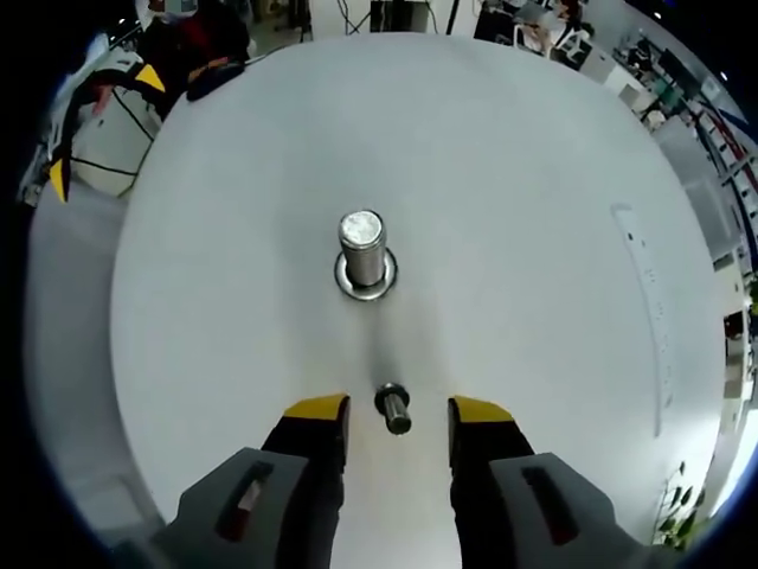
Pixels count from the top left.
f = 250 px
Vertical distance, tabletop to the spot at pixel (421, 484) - 0.0 inches
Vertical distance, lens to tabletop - 5.9 inches
